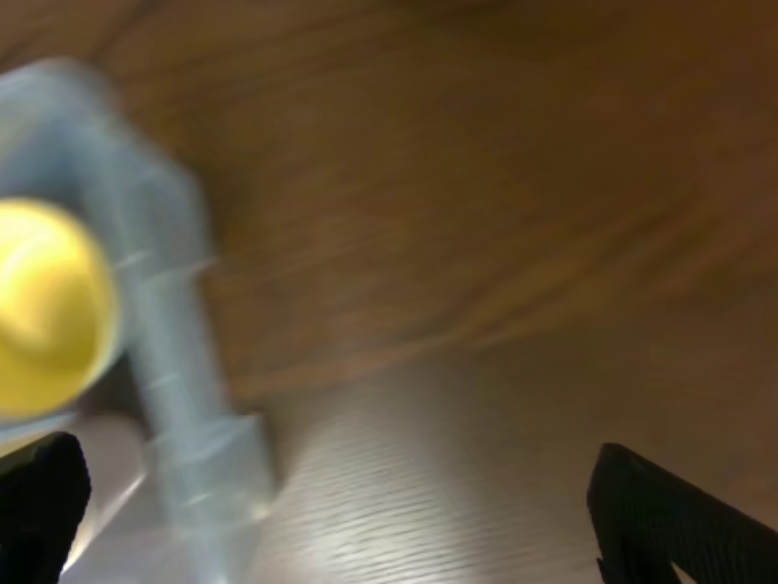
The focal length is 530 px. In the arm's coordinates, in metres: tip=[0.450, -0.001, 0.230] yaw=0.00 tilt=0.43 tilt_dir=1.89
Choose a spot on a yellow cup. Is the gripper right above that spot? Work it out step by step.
Yellow cup: at (13, 294)
Where the gripper would land: (387, 337)
Offset right in the image ~ -0.227 m
Offset up in the image ~ 0.026 m
Image right, in the arm's axes = (cos(yaw), sin(yaw)) = (cos(0.00), sin(0.00)) = (1.000, 0.000)
Image up, in the arm's axes = (-sin(yaw), cos(yaw)) = (0.000, 1.000)
Move = offset right * image right + offset up * image up = -0.227 * (1.000, 0.000) + 0.026 * (0.000, 1.000) = (-0.227, 0.026) m
Target = tip + move = (0.450, -0.001) + (-0.227, 0.026) = (0.223, 0.025) m
Distance to move = sqrt((-0.227)**2 + 0.026**2) = 0.228 m
Lined up (within 0.02 m)? 0.228 >= 0.02, so no
